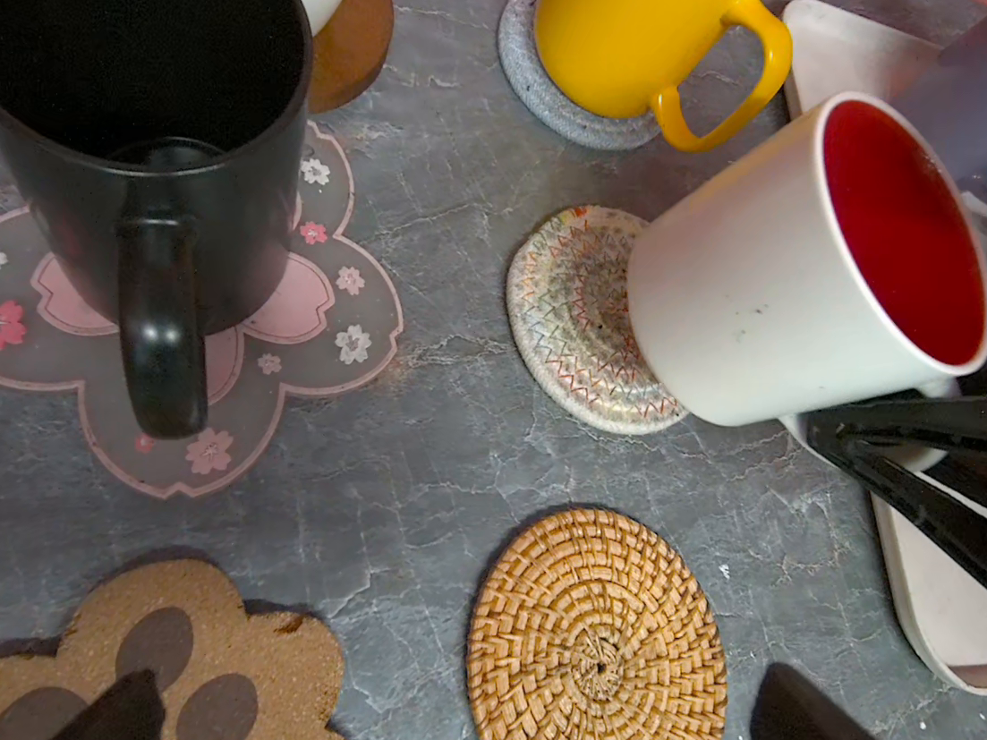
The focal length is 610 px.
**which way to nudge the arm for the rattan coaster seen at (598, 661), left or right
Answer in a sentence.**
It's right for the rattan coaster seen at (598, 661).

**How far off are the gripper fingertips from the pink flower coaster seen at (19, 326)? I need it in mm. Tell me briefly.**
About 192mm.

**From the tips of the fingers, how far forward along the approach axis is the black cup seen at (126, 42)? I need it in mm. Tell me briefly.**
Around 149mm to go.

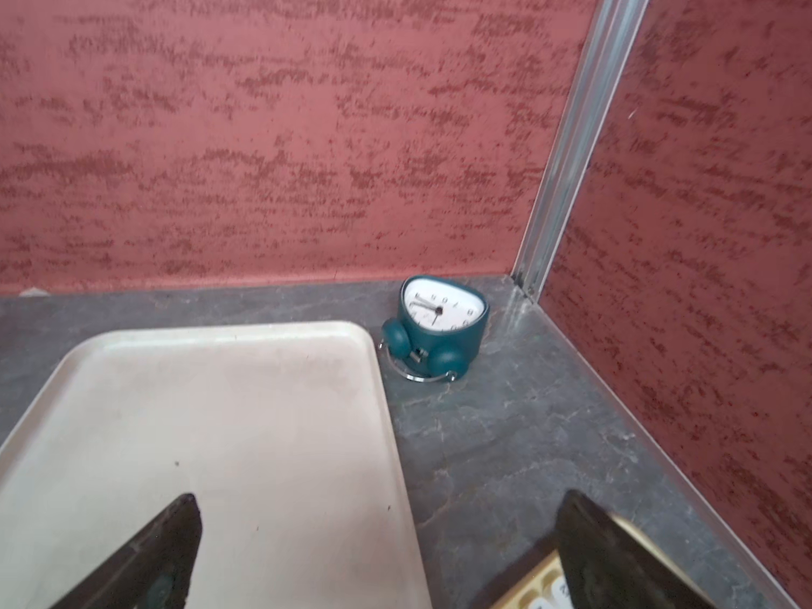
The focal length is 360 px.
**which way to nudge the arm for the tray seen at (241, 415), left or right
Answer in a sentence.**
It's left for the tray seen at (241, 415).

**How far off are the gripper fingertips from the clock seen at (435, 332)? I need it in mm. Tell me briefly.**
About 226mm.

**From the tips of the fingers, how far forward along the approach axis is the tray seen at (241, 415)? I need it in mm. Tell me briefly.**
Around 165mm to go.

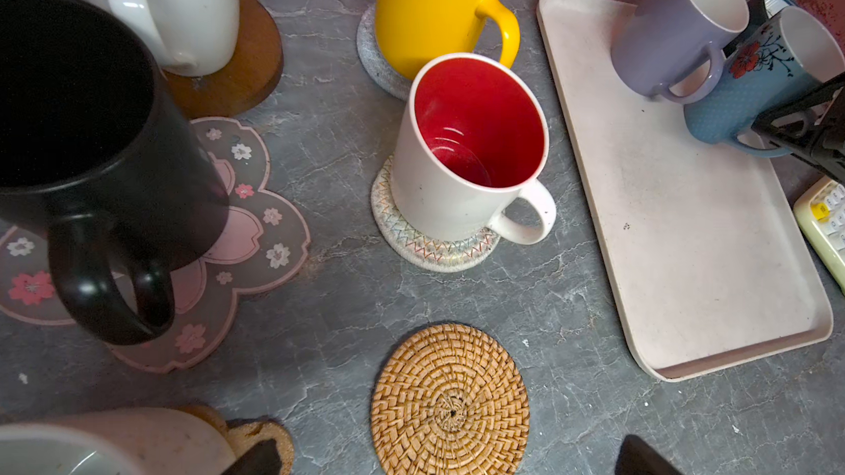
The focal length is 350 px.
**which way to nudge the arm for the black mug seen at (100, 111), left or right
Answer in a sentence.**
It's left for the black mug seen at (100, 111).

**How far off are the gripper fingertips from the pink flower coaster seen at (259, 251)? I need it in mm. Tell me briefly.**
About 182mm.

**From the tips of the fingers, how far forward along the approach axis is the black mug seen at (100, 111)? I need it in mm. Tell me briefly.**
Around 132mm to go.

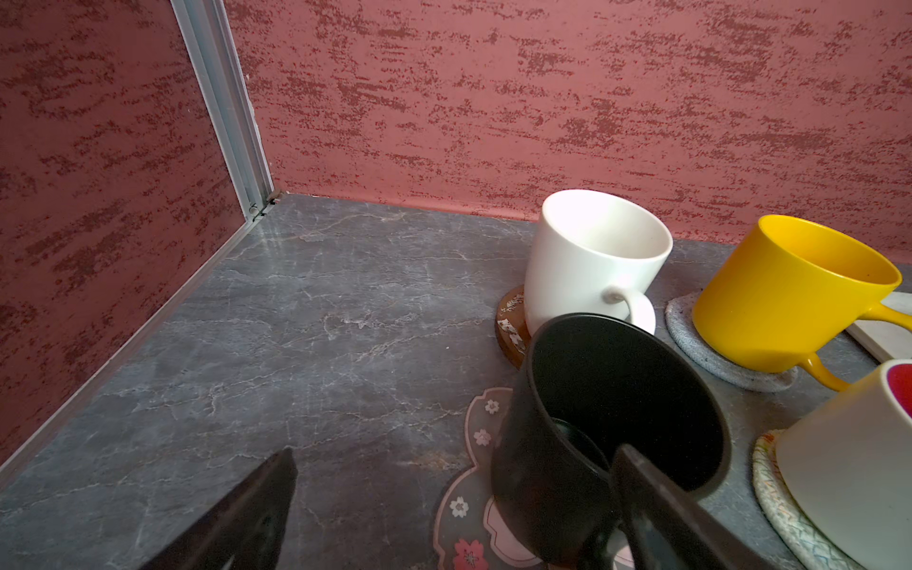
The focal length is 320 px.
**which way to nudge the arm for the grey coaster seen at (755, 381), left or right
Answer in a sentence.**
It's right for the grey coaster seen at (755, 381).

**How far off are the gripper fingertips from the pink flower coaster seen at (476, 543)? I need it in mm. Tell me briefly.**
About 114mm.

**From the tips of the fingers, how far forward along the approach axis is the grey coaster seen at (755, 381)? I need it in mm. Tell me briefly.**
Around 138mm to go.

